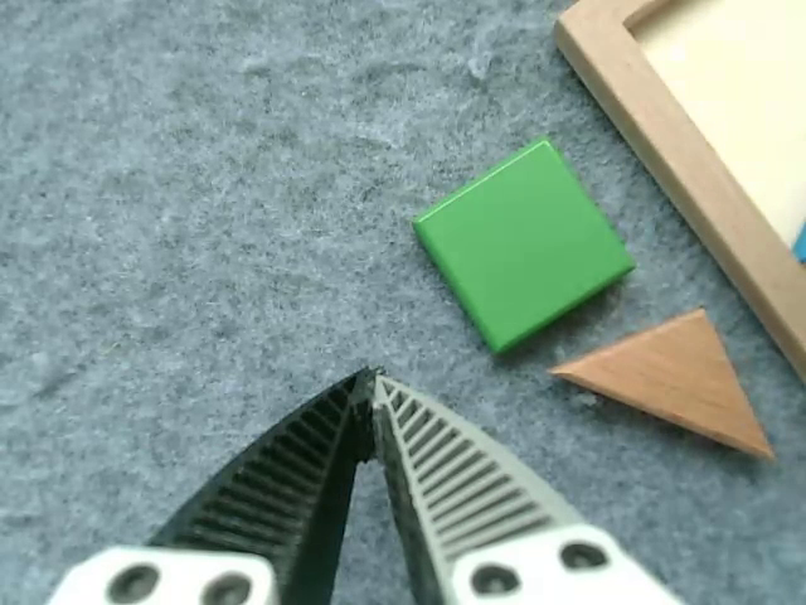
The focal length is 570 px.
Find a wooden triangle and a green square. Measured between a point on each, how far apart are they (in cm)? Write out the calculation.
Wooden triangle: at (670, 371), depth ≈ 11.7 cm
Green square: at (522, 245), depth ≈ 12.2 cm
Offset in the image plane ≈ 4.0 cm
Depth offset = 12.2 - 11.7 = 0.5 cm
Straight-line distance = √(offset in the image plane² + depth offset²) = √(4.0² + 0.5²) = 4.0 cm
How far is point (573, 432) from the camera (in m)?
0.128
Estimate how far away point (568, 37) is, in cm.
12.5
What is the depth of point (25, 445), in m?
0.141
